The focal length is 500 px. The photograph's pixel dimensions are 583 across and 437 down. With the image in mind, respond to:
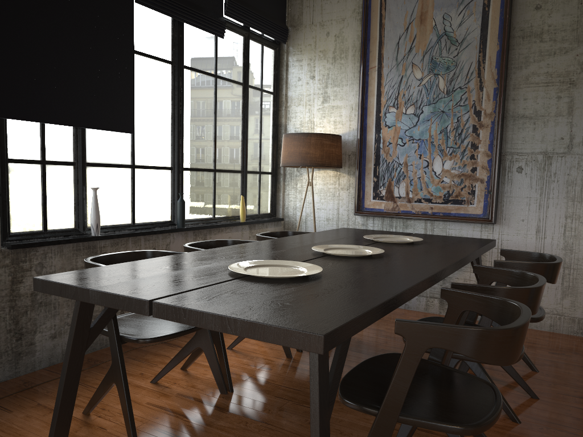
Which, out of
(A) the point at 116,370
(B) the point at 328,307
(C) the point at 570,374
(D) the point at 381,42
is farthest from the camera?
(D) the point at 381,42

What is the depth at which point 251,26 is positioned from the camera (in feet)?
19.4

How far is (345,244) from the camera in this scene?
3.93 m

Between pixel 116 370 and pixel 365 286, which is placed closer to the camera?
pixel 365 286

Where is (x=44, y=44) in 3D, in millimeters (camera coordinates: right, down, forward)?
(-1836, -1416, 3746)

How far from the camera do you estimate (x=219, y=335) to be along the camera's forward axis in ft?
11.9

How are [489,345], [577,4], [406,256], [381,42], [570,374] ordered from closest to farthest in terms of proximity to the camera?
[489,345]
[406,256]
[570,374]
[577,4]
[381,42]

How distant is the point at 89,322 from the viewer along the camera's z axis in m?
2.66

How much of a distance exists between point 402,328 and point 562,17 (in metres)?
4.60

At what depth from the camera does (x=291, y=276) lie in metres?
2.59

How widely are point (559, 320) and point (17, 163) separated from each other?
5263 millimetres

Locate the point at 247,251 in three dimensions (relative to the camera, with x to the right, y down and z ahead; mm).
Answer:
(-309, 121, 3577)

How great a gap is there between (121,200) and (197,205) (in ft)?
3.41

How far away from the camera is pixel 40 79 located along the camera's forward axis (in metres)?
3.74

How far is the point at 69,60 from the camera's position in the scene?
12.9 ft

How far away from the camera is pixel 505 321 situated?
2352 millimetres

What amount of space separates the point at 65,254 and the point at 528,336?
444cm

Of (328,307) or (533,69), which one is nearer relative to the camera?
(328,307)

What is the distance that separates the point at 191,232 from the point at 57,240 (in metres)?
1.58

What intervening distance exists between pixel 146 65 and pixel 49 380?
287cm

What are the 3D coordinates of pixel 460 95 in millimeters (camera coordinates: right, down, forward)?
(1858, -1530, 5534)

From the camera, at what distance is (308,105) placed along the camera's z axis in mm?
6551

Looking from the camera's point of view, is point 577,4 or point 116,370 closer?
point 116,370
